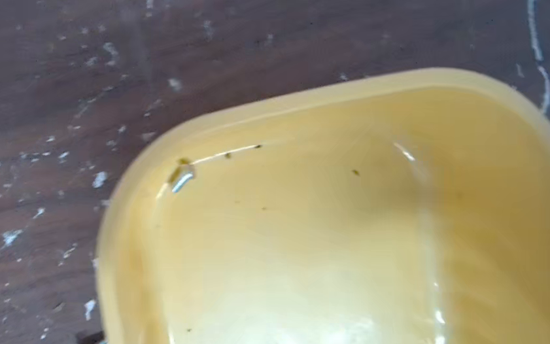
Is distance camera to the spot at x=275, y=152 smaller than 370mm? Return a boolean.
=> true
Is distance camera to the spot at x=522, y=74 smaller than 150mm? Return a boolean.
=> false
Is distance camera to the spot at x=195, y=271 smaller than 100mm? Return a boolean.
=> false
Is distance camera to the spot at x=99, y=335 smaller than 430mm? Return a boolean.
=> true
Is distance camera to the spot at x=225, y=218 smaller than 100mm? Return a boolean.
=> false
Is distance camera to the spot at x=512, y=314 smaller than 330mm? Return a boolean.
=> true
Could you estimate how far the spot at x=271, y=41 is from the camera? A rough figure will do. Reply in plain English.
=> Depth: 214mm.
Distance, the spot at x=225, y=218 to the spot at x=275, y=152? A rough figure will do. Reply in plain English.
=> About 37mm, straight-line.
